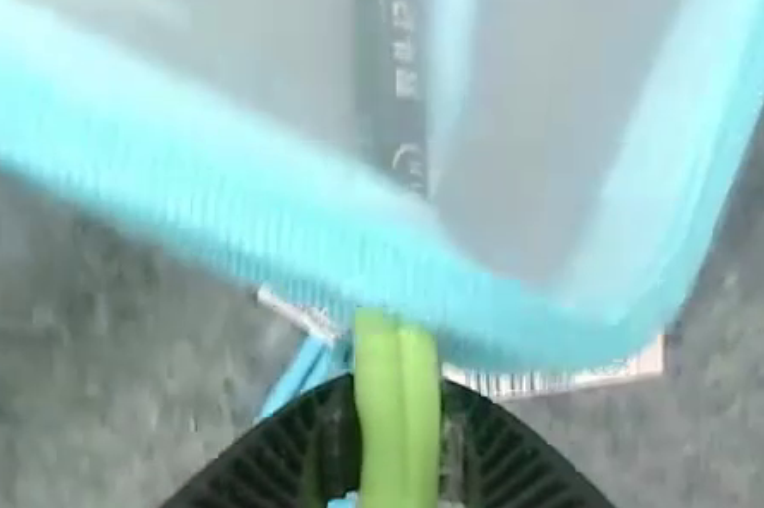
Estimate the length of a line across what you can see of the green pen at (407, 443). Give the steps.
Real size ≈ 1.2 cm
Edges: (363, 443), (440, 443)
Size in the image = 440 − 363 = 77 px
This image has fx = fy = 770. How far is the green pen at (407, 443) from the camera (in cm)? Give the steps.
Distance = focal length × real size ÷ size in the image = 770 × 1.2 ÷ 77 = 12.0 cm
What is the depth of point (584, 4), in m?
0.189
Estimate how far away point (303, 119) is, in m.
0.195
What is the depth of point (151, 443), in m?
0.231
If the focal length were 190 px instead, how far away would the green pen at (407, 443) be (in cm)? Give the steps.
Distance = focal length × real size ÷ size in the image = 190 × 1.2 ÷ 77 = 3.0 cm
